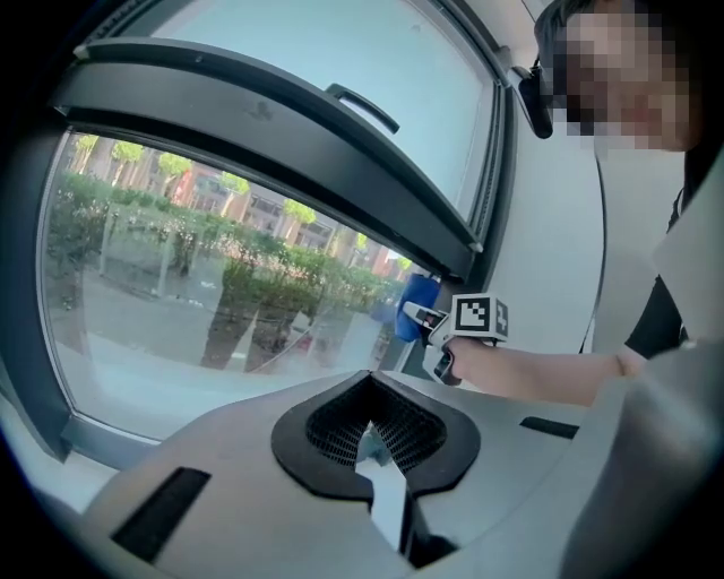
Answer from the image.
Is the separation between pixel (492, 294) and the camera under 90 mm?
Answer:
no
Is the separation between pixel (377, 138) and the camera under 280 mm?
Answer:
yes
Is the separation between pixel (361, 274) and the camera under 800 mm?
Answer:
yes
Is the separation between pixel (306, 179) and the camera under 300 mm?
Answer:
yes
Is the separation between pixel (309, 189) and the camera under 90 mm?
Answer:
no
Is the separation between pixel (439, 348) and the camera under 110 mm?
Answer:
no
